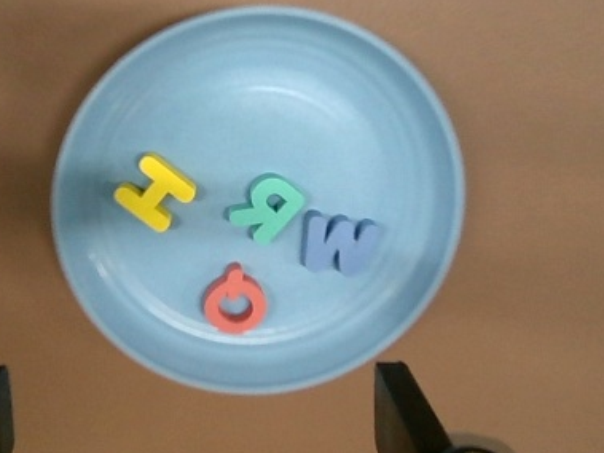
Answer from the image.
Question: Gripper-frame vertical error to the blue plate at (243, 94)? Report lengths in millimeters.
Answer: 68 up

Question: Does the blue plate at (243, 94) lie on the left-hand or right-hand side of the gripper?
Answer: right

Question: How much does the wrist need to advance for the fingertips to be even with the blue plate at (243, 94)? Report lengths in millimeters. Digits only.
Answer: 144

